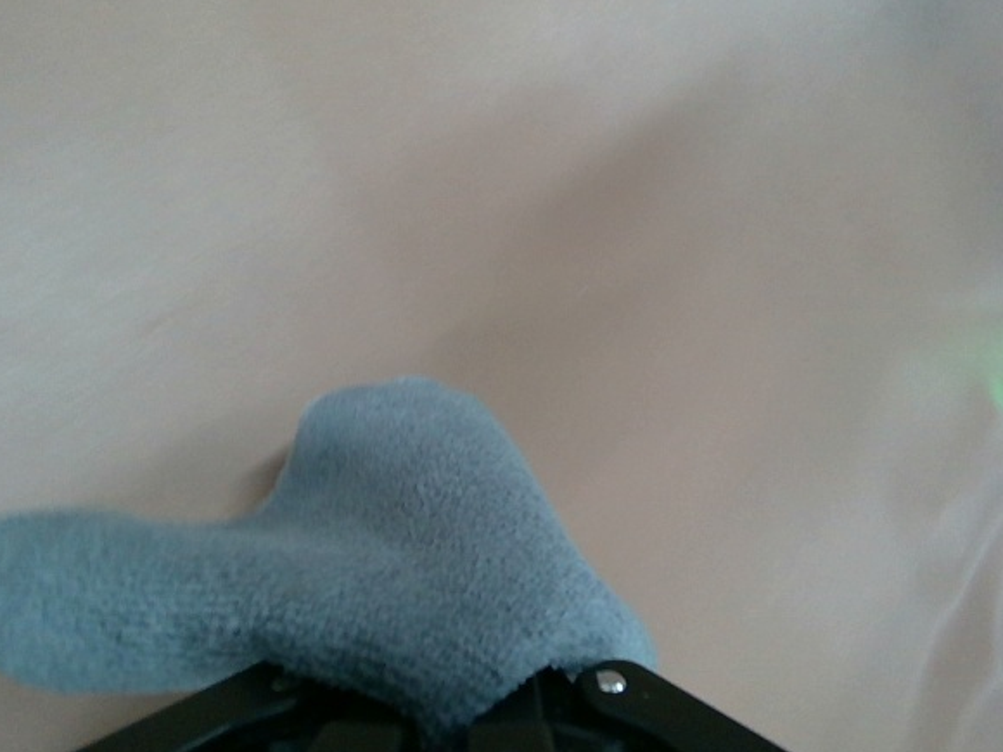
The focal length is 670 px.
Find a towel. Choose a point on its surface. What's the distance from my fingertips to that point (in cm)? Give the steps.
Where the fingertips would meet: at (468, 606), depth ≈ 16.4 cm
Towel: at (407, 571), depth ≈ 12.2 cm
Ahead = object depth − fingertip depth = 12.2 − 16.4 = -4.2 cm
Right of the fingertips ≈ -0.8 cm
Down from the fingertips ≈ -2.2 cm
Total distance = √(ahead² + right² + down²) = √((-4.2)² + (-0.8)² + (-2.2)²) = 4.8 cm
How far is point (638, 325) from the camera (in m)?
0.420
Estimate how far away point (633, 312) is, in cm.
41.9
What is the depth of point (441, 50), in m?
0.361
